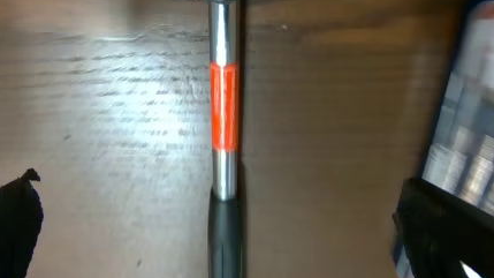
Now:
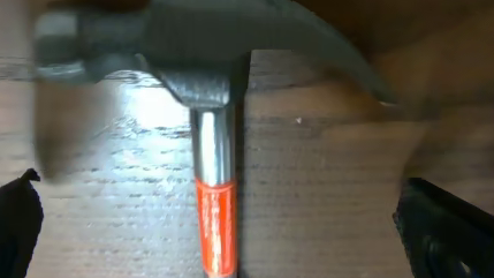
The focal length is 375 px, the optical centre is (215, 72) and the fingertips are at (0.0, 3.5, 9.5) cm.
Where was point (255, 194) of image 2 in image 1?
[252, 91]
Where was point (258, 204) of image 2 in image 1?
[255, 101]
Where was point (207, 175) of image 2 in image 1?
[219, 57]
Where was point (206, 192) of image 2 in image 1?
[218, 71]
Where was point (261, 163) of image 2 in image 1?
[258, 63]
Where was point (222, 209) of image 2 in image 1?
[229, 87]
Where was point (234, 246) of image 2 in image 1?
[236, 125]
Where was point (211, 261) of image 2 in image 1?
[219, 136]
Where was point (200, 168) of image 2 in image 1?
[214, 52]
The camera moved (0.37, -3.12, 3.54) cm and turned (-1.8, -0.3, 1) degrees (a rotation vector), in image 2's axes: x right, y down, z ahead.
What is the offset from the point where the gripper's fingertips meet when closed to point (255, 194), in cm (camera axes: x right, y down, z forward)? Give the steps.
Same point in image 1: (252, 91)
Lens distortion: small
With the camera's turn undone = (252, 91) rotated by (1.8, 0.3, -1) degrees = (254, 79)
Disparity in y = 79 − 194 = -115 px
Pixels from centre = 79 − 72 = 7 px
Depth = (focal length × move down − pixels from centre × move ahead) ÷ disparity = (375 × (-3.12) − 7 × 3.54) ÷ (-115) = (-1170 − 24.78) ÷ (-115) = -1194.78 ÷ (-115) = 10.4 cm
Right of the camera = (x − centre x) × depth ÷ focal length = (255 − 215) × 10.4 ÷ 375 = 1.1 cm
Down from the camera = (y − centre y) × depth ÷ focal length = (194 − 72) × 10.4 ÷ 375 = 3.4 cm
Offset = (right, down, depth) − fingertips = (1.1, 3.4, 10.4) − (0.0, 3.5, 9.5) = (1.1, -0.1, 0.9) cm
Is that point where the fingertips would close? maybe
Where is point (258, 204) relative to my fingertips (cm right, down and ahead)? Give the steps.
Same point in image 1: (255, 101)
Lens distortion: small
With the camera's turn undone = (255, 101) rotated by (1.8, 0.3, -1) degrees = (257, 88)
Disparity in y = 88 − 204 = -116 px
Pixels from centre = 88 − 72 = 16 px
Depth = (focal length × move down − pixels from centre × move ahead) ÷ disparity = (375 × (-3.12) − 16 × 3.54) ÷ (-116) = (-1170 − 56.64) ÷ (-116) = -1226.64 ÷ (-116) = 10.6 cm
Right of the camera = (x − centre x) × depth ÷ focal length = (258 − 215) × 10.6 ÷ 375 = 1.2 cm
Down from the camera = (y − centre y) × depth ÷ focal length = (204 − 72) × 10.6 ÷ 375 = 3.7 cm
Offset = (right, down, depth) − fingertips = (1.2, 3.7, 10.6) − (0.0, 3.5, 9.5) = (1.2, 0.2, 1.1) cm
Is that point where the fingertips would close? maybe
